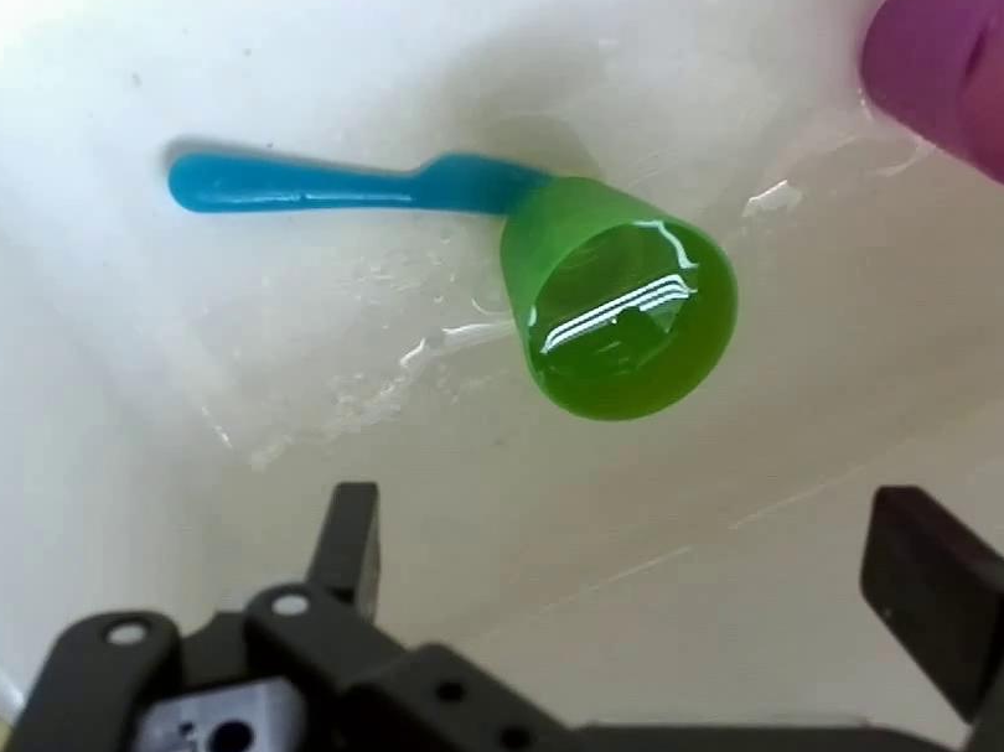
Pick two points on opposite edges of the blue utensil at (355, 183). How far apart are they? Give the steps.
Real size ≈ 14.4 cm
Edges: (169, 181), (539, 185)
Size in pixels = √((539 − 169)² + (185 − 181)²) = 370 px
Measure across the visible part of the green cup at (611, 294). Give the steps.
Real size ≈ 7.6 cm
Edges: (556, 404), (654, 209)
Size in pixels = √((654 − 556)² + (404 − 209)²) = 218 px
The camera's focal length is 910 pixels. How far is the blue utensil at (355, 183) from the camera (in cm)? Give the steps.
Depth = focal length × real size ÷ size in pixels = 910 × 14.4 ÷ 370 = 35.4 cm
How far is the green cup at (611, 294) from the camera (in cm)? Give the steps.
Depth = focal length × real size ÷ size in pixels = 910 × 7.6 ÷ 218 = 31.7 cm
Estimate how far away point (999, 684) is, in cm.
9.3
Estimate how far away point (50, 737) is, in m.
0.091
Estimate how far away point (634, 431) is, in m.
0.429
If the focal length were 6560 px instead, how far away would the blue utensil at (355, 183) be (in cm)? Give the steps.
Depth = focal length × real size ÷ size in pixels = 6560 × 14.4 ÷ 370 = 255.3 cm
